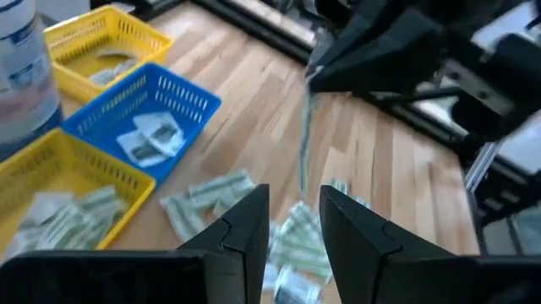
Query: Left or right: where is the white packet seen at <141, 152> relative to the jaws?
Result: Left.
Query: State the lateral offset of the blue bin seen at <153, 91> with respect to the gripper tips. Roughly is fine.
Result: Left 18 cm.
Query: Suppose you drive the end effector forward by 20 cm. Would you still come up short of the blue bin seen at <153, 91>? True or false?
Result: True.
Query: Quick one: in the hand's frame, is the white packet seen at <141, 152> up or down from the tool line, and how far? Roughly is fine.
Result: Down 6 cm.
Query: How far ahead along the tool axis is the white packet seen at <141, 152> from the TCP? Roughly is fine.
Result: Roughly 22 cm.
